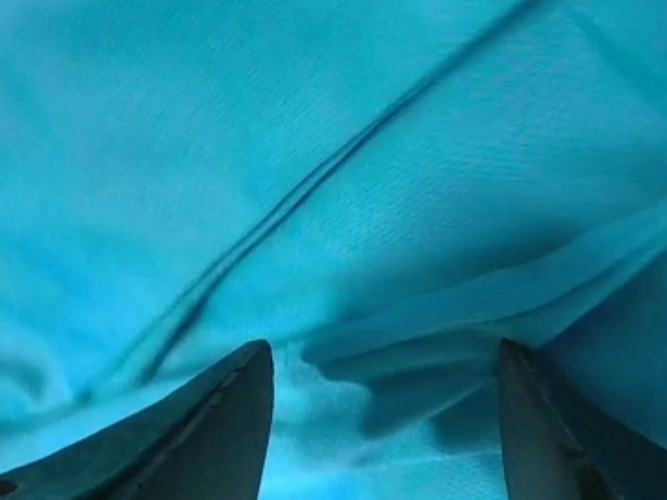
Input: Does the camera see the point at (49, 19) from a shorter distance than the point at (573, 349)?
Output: Nope.
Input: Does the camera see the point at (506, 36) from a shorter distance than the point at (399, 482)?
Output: Yep.
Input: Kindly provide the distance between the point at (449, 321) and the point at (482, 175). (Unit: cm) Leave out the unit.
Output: 3.3
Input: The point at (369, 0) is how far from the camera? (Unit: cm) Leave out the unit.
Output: 12.9
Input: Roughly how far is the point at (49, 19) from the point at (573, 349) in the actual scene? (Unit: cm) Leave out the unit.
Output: 13.2
